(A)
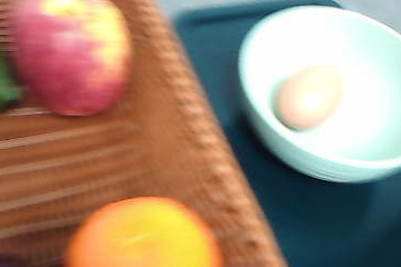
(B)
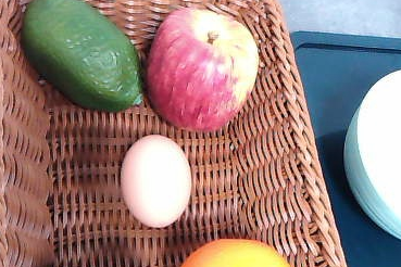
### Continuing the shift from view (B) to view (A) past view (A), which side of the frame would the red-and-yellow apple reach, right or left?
Left.

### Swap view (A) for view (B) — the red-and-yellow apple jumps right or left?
Right.

